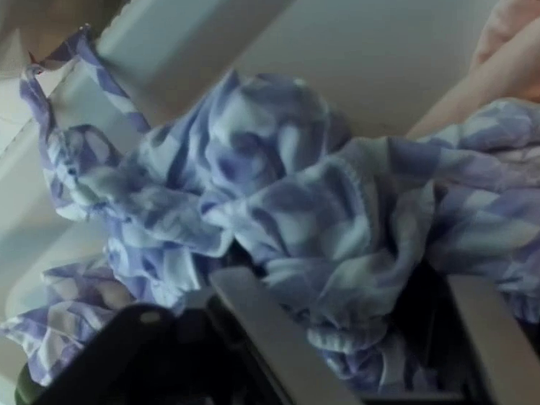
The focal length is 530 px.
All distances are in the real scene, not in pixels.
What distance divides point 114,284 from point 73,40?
10.9cm

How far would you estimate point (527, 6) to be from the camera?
185 millimetres

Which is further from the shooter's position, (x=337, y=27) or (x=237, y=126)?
(x=337, y=27)

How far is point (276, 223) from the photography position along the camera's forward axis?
5.07 inches

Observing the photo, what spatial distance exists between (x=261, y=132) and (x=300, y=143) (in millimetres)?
10

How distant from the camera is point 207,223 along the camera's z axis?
0.459 feet

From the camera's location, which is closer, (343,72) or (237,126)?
(237,126)

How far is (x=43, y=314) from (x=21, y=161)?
7.0 cm

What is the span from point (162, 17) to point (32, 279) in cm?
14.8

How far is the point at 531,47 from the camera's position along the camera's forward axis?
0.17 meters

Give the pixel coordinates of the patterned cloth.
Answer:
(295, 214)

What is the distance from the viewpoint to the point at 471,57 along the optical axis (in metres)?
0.21

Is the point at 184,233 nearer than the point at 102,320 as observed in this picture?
Yes

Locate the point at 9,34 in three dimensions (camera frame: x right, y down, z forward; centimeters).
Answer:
(-11.7, -7.5, 22.9)

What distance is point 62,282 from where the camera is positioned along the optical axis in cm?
23.7

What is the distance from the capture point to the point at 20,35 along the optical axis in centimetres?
23.4

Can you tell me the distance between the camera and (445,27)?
20.7cm

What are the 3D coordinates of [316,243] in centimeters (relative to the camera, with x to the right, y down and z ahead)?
(1.1, 1.0, 12.9)
